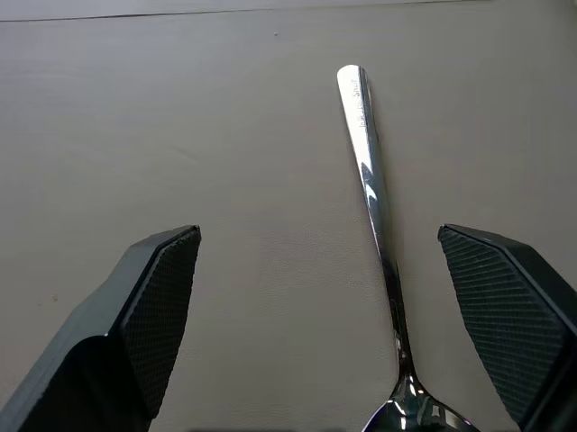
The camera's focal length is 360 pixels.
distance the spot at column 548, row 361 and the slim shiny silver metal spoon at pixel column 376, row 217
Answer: ~0.083 metres.
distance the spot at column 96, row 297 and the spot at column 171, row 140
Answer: ~0.122 metres.
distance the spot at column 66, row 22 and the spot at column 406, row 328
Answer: ~0.271 metres.
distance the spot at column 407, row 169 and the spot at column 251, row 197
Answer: ~0.066 metres.
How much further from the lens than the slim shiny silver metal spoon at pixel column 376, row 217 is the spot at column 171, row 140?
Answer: ~0.031 metres.
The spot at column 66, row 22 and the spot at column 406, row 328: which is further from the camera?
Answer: The spot at column 66, row 22.
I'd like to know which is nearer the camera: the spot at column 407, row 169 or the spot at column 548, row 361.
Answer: The spot at column 548, row 361.
